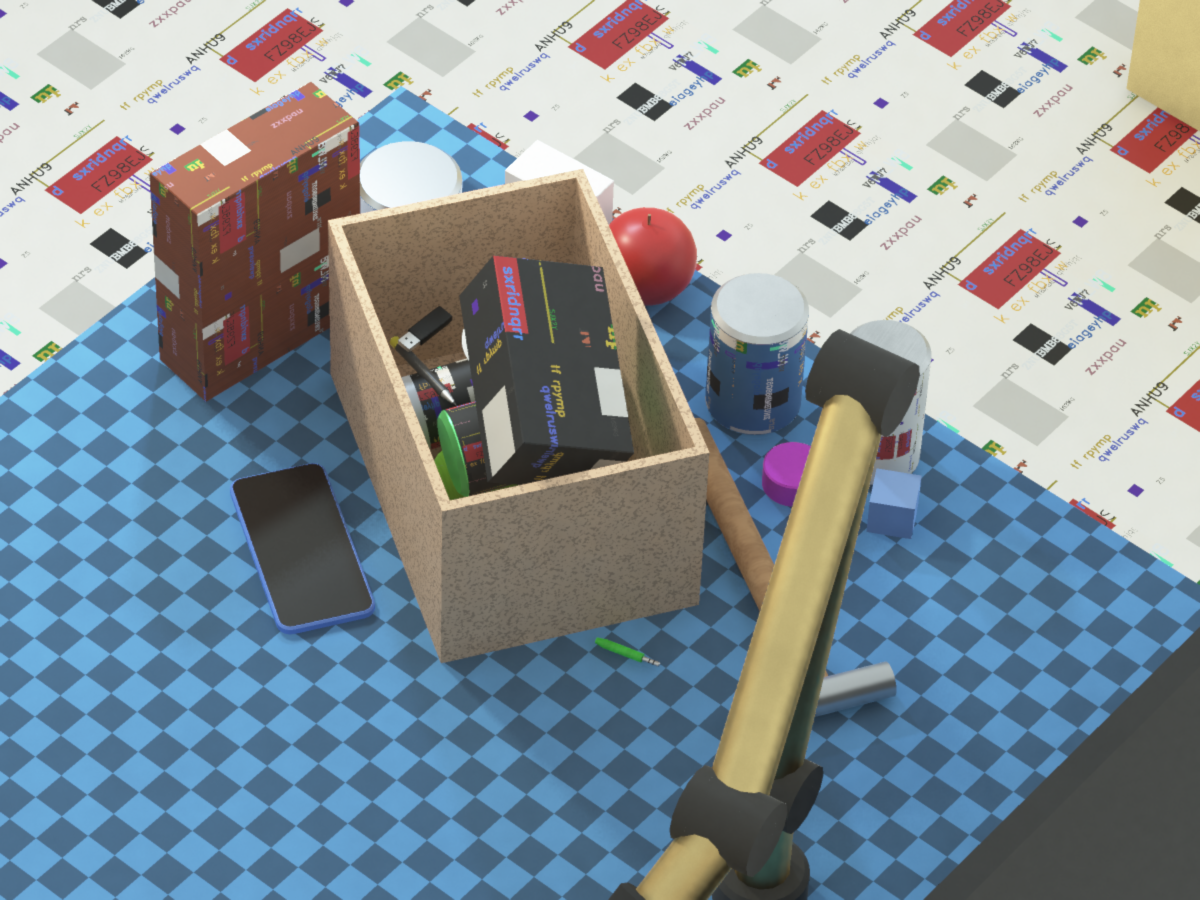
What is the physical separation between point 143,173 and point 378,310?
1.45 m

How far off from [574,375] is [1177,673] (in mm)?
550

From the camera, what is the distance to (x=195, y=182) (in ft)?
11.92

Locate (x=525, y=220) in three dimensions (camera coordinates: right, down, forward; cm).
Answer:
(-5.6, -17.4, 371.5)

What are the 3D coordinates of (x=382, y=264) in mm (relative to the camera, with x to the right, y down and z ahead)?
(-164, -140, 3702)

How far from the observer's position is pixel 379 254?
3693 mm

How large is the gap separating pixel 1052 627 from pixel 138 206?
1724 millimetres

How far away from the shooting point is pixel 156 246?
3.69 meters

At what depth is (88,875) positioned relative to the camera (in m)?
3.46

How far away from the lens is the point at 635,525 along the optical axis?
11.650ft

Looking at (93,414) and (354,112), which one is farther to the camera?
(354,112)

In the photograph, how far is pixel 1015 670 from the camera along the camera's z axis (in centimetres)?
361.0

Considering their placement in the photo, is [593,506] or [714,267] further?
[714,267]

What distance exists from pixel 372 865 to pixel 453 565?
0.22 m

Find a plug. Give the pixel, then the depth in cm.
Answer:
(625,651), 360.3 cm

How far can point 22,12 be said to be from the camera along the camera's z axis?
5.30m

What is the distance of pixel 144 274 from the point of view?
5.04 meters

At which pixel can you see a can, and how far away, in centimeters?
(756,353), 368.4 centimeters

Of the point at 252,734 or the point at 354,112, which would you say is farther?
the point at 354,112
